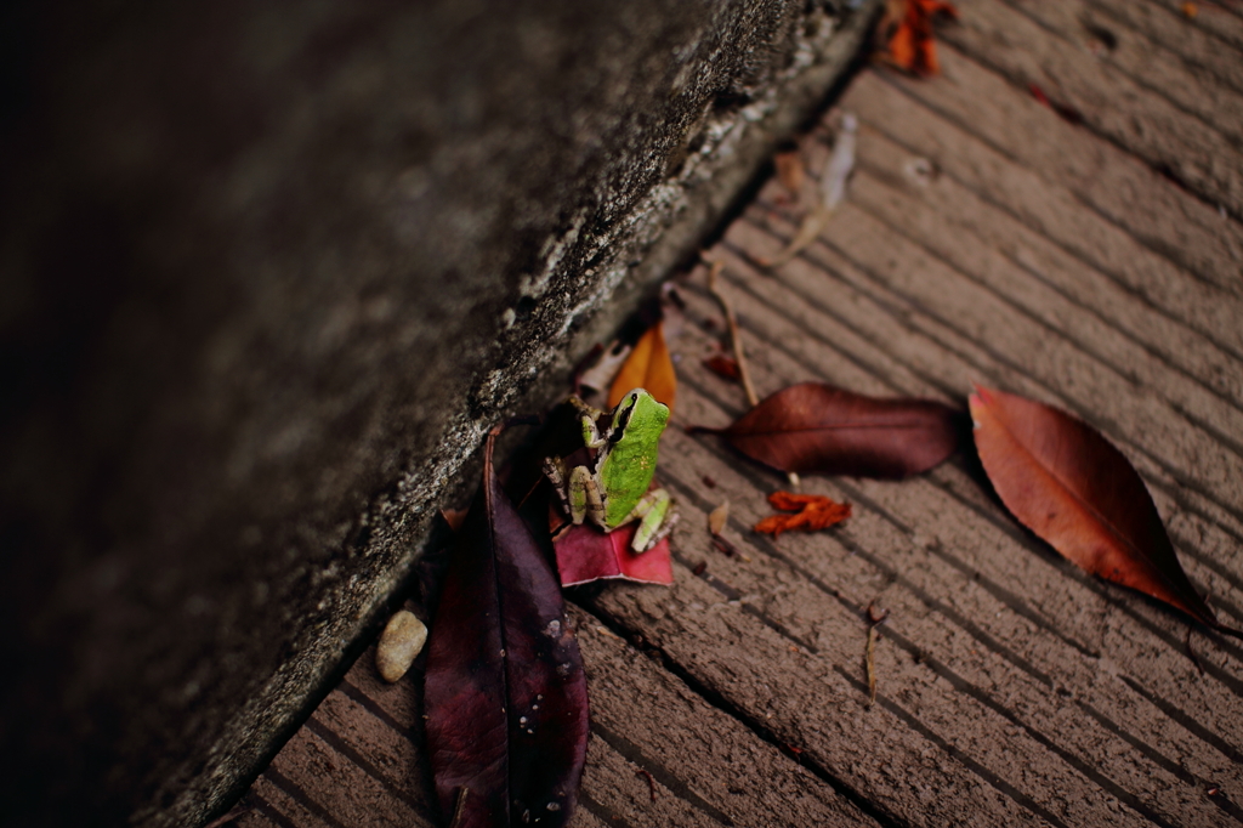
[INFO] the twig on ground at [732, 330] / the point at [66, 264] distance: 143 millimeters
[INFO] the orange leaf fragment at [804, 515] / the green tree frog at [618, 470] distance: 46 millimeters
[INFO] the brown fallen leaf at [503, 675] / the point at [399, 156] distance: 100 millimeters
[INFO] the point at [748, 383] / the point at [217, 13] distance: 134 millimeters
